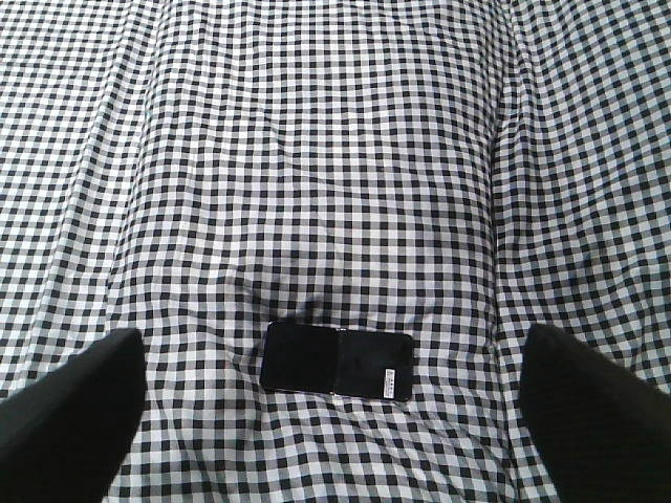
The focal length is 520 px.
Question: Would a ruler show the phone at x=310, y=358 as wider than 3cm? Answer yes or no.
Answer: Yes

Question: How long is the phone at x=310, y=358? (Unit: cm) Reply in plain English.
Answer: I'd put the phone at x=310, y=358 at 16.8cm.

